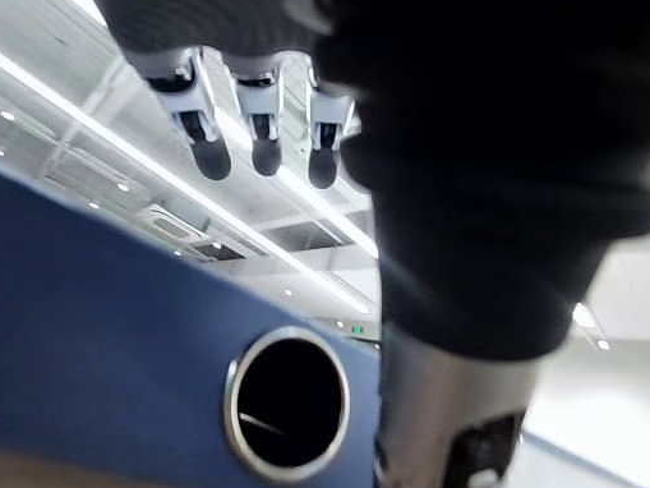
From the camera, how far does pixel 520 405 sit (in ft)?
0.249

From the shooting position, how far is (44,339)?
63 mm

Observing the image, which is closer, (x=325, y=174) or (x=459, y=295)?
(x=459, y=295)

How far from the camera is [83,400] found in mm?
68

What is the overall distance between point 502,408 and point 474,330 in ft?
0.068

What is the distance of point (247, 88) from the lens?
6.25 inches

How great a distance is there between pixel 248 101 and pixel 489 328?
0.143 m

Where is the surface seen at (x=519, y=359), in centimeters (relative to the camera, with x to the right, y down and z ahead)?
(3.4, 2.0, 6.7)

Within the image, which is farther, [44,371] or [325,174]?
[325,174]

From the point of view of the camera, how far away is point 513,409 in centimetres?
7.5

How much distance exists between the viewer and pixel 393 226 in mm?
64

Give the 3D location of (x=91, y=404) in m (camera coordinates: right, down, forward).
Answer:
(-0.042, 0.029, 0.069)

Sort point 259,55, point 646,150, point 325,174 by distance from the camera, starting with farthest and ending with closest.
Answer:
1. point 325,174
2. point 259,55
3. point 646,150

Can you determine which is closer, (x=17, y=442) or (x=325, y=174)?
(x=17, y=442)

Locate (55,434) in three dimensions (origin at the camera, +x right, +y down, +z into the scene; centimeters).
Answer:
(-4.7, 3.4, 6.7)

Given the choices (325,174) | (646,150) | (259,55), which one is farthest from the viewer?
(325,174)

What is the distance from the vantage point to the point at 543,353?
69 mm

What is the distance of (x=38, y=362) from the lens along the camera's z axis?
0.062m

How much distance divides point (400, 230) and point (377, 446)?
4.9 centimetres

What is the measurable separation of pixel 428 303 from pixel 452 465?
0.122ft

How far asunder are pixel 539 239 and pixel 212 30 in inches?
2.40

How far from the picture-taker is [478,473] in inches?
3.07

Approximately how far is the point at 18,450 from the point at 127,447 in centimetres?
1.7
